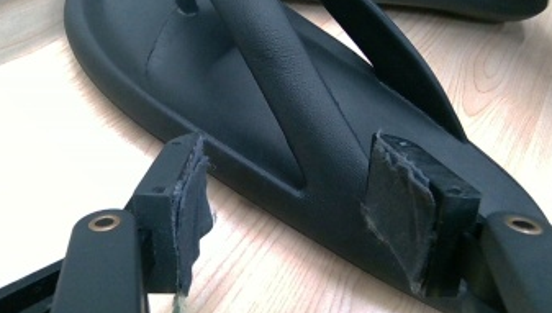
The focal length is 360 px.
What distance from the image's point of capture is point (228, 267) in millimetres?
151

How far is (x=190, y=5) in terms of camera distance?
190mm

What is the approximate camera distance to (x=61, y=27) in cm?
18.1

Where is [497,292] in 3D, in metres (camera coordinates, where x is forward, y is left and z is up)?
(0.068, -0.041, -0.025)

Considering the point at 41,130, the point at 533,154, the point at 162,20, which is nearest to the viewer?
the point at 41,130

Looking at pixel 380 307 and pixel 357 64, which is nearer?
pixel 380 307

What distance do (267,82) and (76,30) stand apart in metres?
0.10

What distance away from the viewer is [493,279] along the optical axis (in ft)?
0.22

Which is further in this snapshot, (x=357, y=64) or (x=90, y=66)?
(x=357, y=64)

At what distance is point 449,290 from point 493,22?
312mm

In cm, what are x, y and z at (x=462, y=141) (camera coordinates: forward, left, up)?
(19.3, -9.8, 0.8)

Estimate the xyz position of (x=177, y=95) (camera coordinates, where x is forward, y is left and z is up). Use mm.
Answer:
(162, 46, 28)

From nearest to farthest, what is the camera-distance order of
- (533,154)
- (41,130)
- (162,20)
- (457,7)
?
(41,130)
(162,20)
(533,154)
(457,7)

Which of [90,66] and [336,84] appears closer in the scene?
[90,66]

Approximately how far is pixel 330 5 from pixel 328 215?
112mm

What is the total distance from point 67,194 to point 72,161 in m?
0.01

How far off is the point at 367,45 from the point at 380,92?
1.03 inches

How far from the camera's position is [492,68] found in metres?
0.28

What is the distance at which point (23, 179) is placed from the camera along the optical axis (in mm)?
140

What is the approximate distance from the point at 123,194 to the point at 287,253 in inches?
3.04

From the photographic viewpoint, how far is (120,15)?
177 mm

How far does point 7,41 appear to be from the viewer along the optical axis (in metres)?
0.17

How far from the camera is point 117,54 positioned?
164 mm
